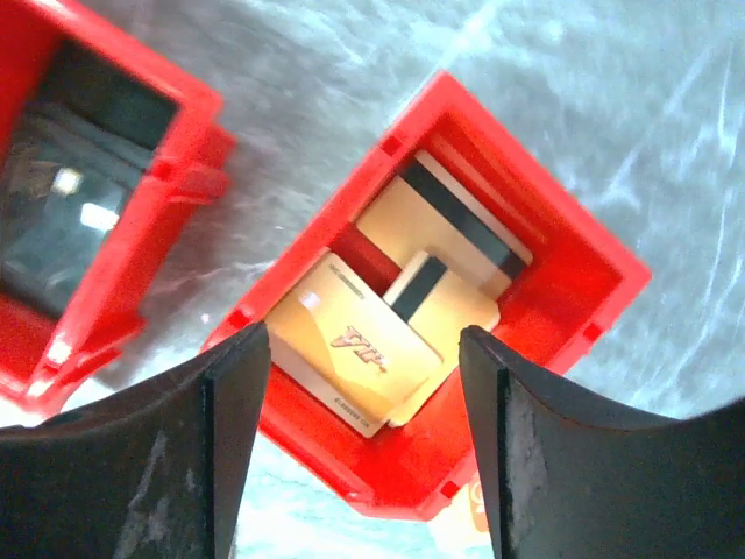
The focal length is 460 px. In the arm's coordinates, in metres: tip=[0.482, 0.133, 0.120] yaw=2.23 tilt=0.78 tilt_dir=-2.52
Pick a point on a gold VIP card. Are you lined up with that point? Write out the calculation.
Gold VIP card: at (334, 332)
Going straight down, the gripper lands at: (367, 289)
Offset right in the image ≈ -0.018 m
Offset up in the image ≈ -0.023 m
Image right, in the arm's axes = (cos(yaw), sin(yaw)) = (cos(2.23), sin(2.23)) = (-0.612, 0.790)
Image up, in the arm's axes = (-sin(yaw), cos(yaw)) = (-0.790, -0.612)
Move = offset right × image right + offset up × image up = -0.018 × (-0.612, 0.790) + (-0.023) × (-0.790, -0.612) = (0.029, 0.000) m
Target = tip + move = (0.482, 0.133) + (0.029, 0.000) = (0.511, 0.133) m
Length of the move = √(0.029² + 0.000²) = 0.029 m
Lined up (within 0.02 m)? 0.029 ≥ 0.02, so no
